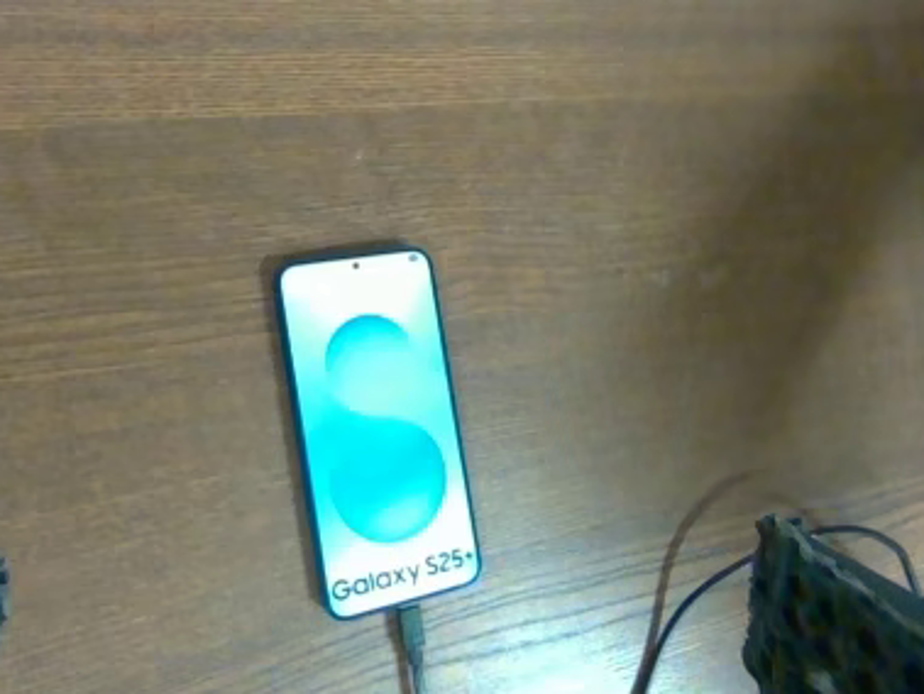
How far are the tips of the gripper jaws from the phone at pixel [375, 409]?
26.6 cm.
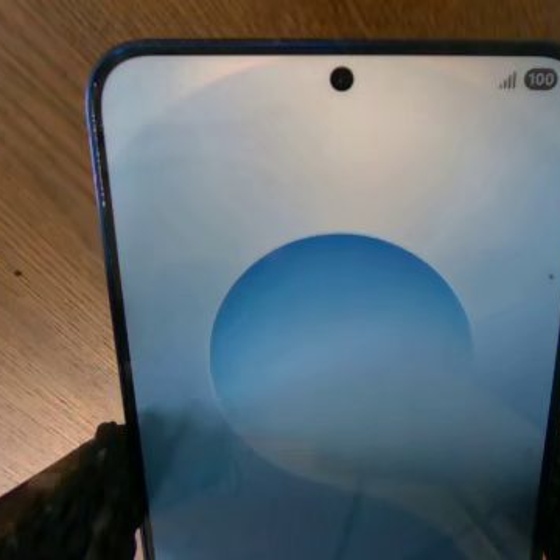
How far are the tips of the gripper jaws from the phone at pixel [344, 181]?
5.3 cm.
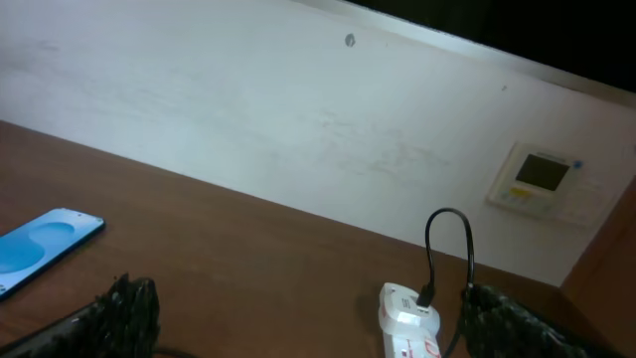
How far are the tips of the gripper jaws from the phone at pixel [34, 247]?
43.4 cm.
